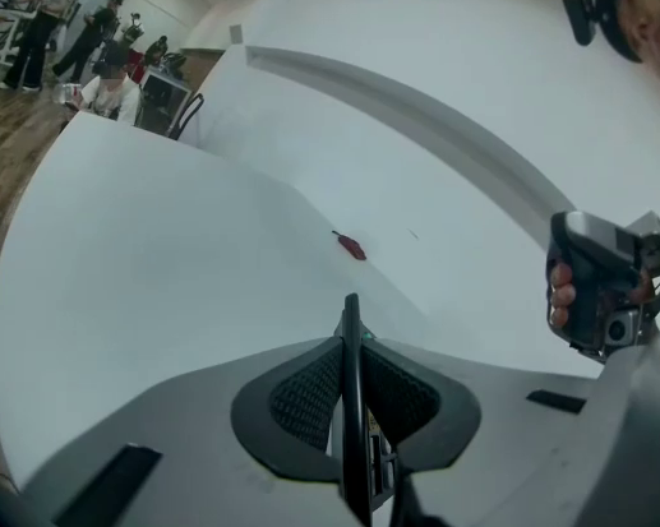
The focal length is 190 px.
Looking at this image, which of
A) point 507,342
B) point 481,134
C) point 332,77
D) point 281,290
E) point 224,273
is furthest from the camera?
point 332,77

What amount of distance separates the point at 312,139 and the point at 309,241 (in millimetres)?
682

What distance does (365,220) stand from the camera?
85.4cm

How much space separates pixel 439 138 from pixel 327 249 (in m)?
0.673

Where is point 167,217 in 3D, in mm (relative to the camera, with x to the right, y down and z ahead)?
(-316, -83, 310)

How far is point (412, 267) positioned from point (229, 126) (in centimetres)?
177.6

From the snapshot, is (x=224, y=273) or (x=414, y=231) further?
(x=414, y=231)

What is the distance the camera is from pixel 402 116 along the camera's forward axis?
2.302 ft

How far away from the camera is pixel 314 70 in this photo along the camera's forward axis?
0.892m

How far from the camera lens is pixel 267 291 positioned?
0.381 meters

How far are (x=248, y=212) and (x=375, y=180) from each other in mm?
574

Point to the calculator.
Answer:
[382,468]

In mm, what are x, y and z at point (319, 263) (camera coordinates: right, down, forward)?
(-31, 0, 587)

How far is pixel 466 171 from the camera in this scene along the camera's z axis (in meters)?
0.614

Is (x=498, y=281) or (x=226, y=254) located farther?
(x=498, y=281)

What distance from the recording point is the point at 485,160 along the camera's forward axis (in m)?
0.564

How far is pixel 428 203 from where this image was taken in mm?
710

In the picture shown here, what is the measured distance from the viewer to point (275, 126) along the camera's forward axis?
3.521 ft
